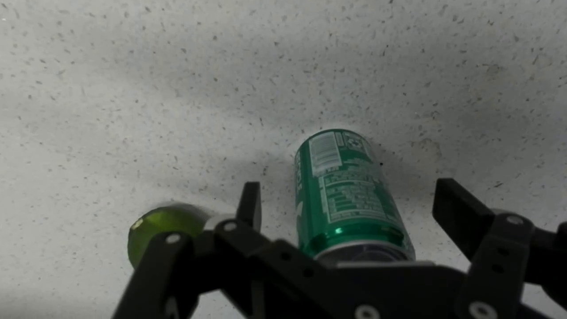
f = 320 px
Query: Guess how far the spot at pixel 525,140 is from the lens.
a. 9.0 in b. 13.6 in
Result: a
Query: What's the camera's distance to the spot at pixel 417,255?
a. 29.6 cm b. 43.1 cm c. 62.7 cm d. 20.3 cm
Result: a
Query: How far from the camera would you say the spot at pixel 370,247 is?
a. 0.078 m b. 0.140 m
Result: b
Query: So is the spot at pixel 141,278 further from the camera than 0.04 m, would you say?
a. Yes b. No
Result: a
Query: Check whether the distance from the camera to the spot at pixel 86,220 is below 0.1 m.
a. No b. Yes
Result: a
